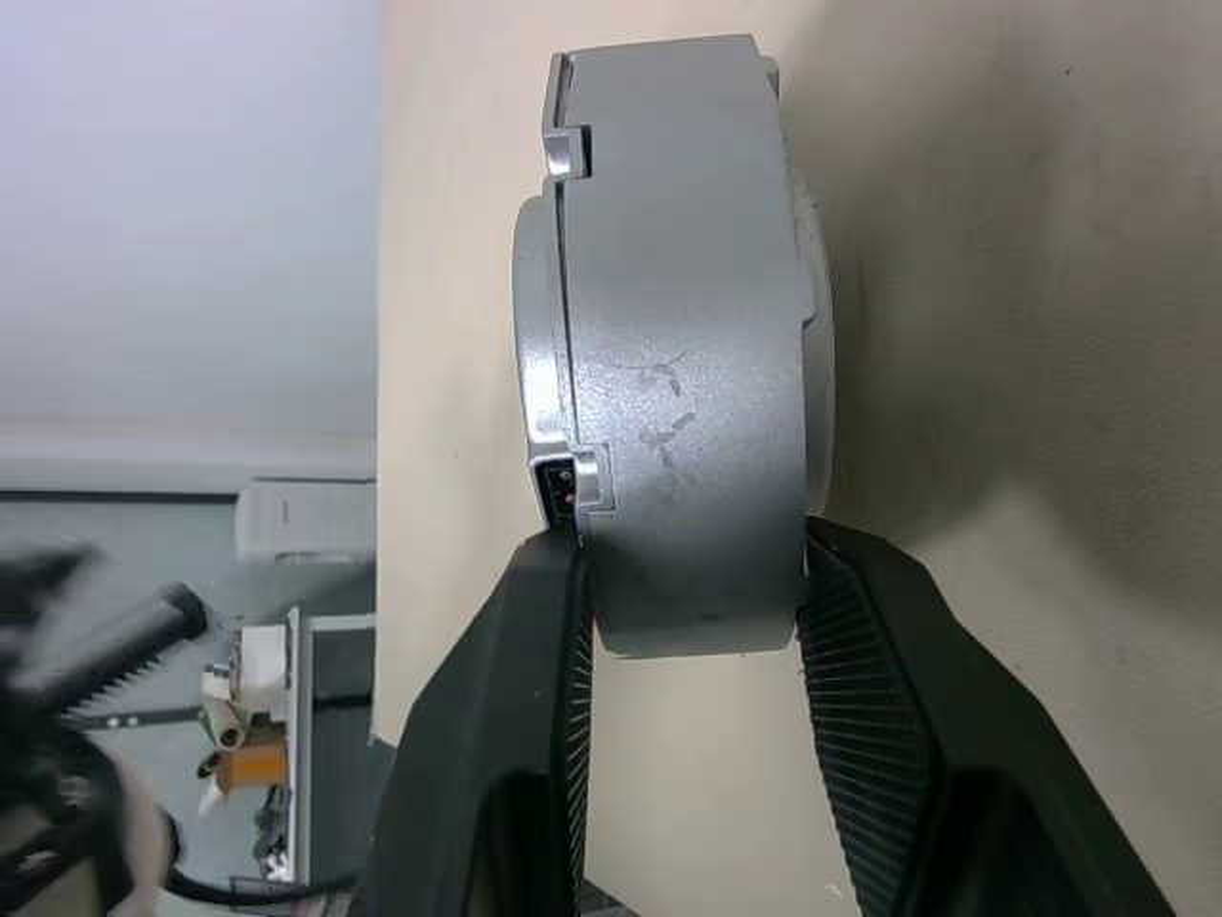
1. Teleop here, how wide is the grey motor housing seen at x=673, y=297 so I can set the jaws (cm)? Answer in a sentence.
Edge to edge, the grey motor housing seen at x=673, y=297 spans 3.6 centimeters.
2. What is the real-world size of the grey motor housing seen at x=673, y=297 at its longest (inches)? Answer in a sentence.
The object referred to as the grey motor housing seen at x=673, y=297 is roughly 3.0 inches long.
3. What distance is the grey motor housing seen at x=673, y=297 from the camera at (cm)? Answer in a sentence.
From the viewpoint of this photo, the grey motor housing seen at x=673, y=297 is 8.1 centimeters away.
